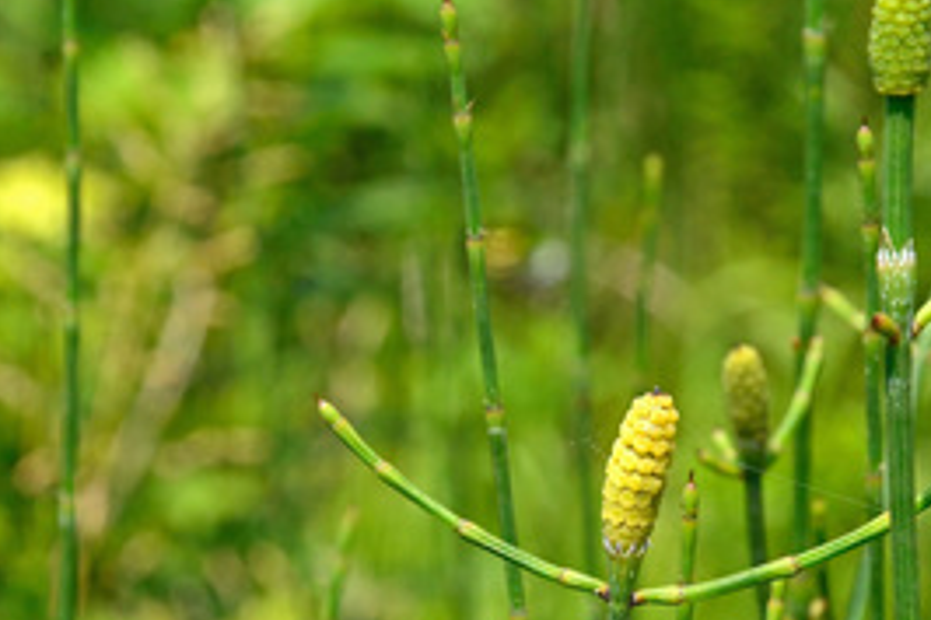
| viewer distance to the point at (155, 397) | 76.5 cm |
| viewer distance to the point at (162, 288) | 76.0 cm |
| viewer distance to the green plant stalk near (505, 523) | 41.3 cm |
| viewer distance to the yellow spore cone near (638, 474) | 33.7 cm |
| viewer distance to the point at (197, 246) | 77.5 cm |
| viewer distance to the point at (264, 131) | 79.9 cm |
